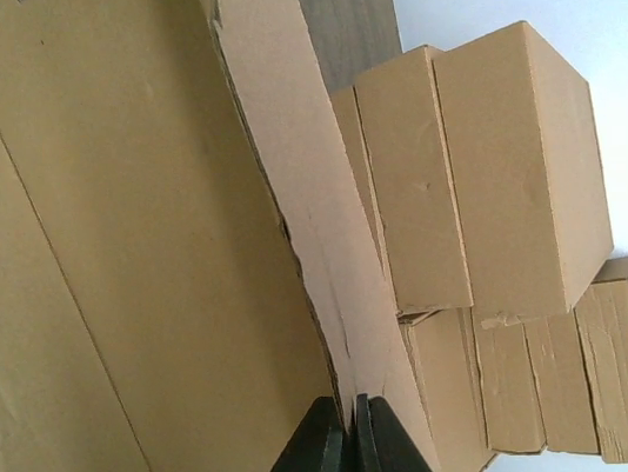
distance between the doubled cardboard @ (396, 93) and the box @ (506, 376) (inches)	12.2
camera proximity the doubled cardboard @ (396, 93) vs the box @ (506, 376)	doubled cardboard
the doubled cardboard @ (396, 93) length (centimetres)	18.0
